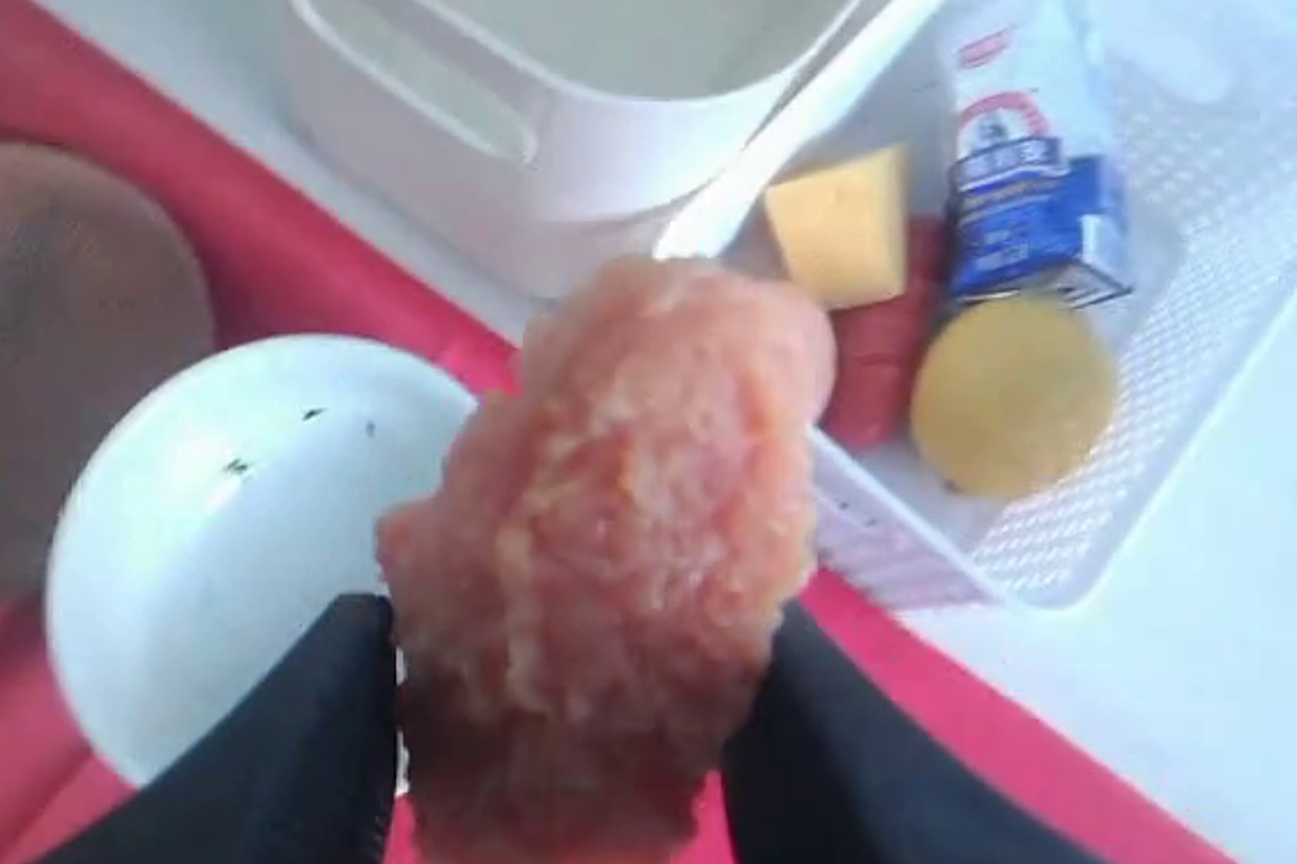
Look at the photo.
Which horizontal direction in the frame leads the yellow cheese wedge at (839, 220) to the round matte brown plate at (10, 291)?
left
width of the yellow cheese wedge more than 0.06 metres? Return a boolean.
false
